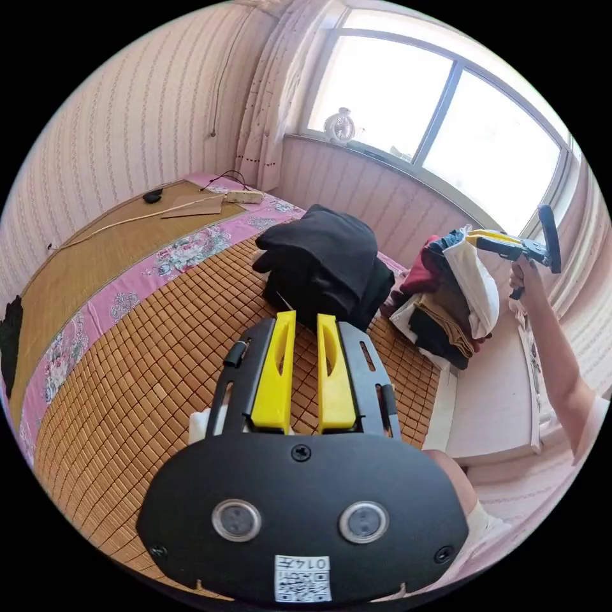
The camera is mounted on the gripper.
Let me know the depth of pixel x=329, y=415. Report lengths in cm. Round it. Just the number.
6
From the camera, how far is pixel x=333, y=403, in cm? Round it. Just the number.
7
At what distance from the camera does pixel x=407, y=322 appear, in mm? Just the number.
344
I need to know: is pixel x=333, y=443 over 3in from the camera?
No.
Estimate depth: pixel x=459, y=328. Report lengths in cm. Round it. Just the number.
28
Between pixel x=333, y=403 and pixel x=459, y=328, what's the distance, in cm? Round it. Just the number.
35
